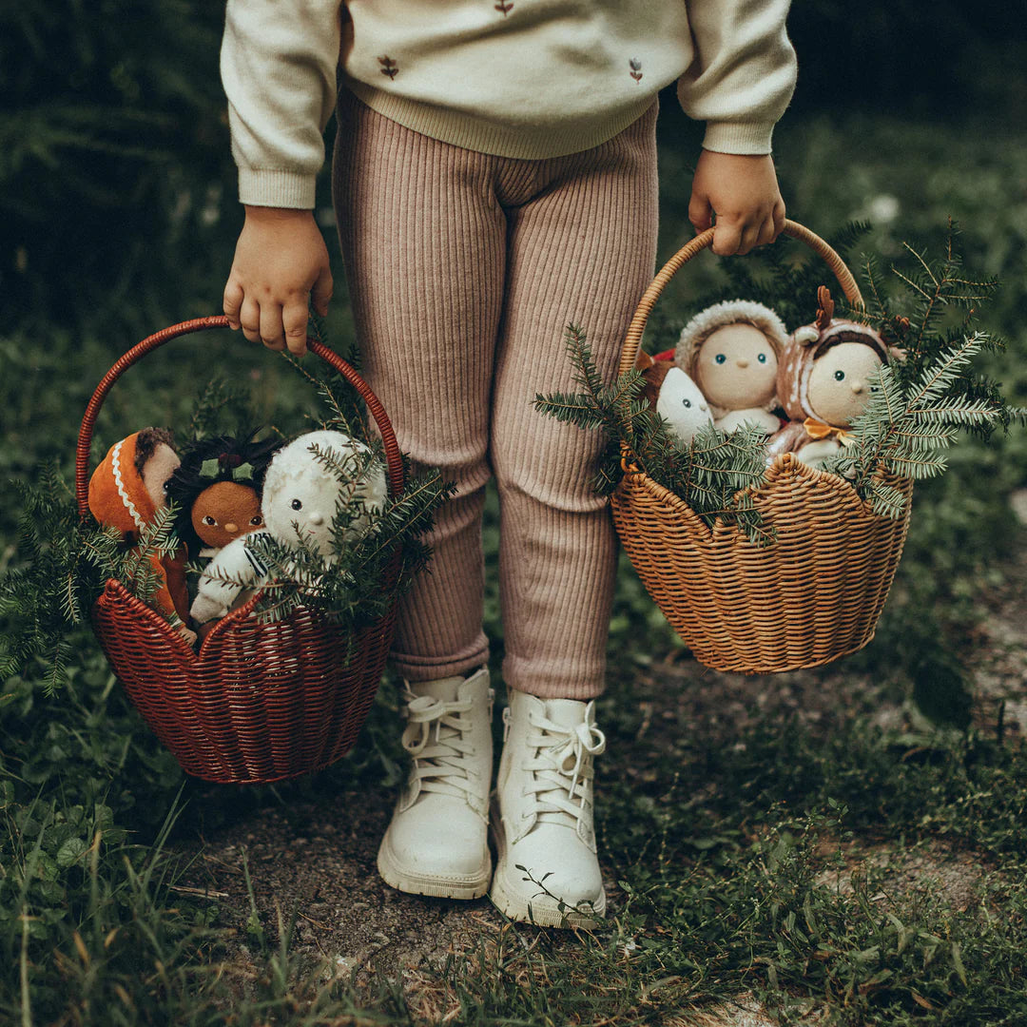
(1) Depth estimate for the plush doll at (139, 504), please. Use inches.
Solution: Looks like 38.9 inches.
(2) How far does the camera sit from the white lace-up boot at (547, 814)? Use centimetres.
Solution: Maybe 103.8 centimetres.
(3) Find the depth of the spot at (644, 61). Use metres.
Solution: Estimated at 0.966 metres.
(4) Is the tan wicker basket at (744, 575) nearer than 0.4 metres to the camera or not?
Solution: Nope
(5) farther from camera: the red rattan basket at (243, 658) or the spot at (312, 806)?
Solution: I'd go with the spot at (312, 806).
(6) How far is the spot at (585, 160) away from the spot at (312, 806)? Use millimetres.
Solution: Straight line: 476 millimetres.
